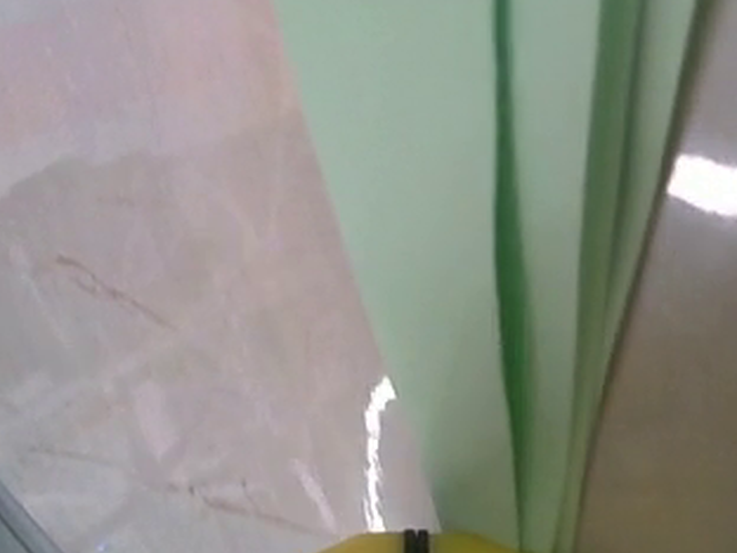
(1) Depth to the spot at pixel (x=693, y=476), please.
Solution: around 6.9 cm
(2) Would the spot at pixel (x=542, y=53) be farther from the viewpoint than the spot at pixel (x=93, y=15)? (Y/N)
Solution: N
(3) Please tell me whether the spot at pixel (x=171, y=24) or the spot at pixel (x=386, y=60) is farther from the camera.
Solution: the spot at pixel (x=171, y=24)
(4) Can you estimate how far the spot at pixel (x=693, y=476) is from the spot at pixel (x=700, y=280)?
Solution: around 1.7 cm
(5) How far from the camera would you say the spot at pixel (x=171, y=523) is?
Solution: around 16.0 cm
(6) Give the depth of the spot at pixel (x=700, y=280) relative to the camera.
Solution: around 6.2 cm
